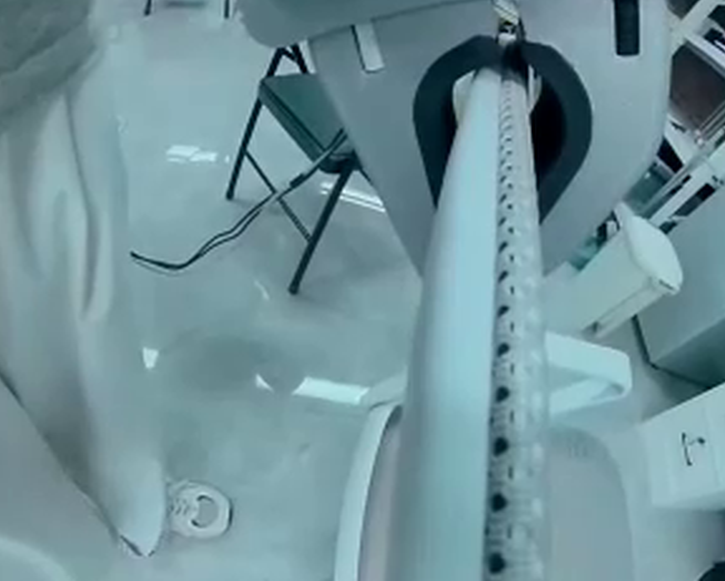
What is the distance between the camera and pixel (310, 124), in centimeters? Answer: 90.1 cm
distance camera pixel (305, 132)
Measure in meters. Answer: 0.892 m
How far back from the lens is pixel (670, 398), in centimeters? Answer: 119.3 cm
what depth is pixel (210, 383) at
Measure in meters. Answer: 0.893 m
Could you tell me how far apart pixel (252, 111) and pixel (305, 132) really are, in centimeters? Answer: 32.5 cm
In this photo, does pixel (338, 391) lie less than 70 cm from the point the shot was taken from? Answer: No
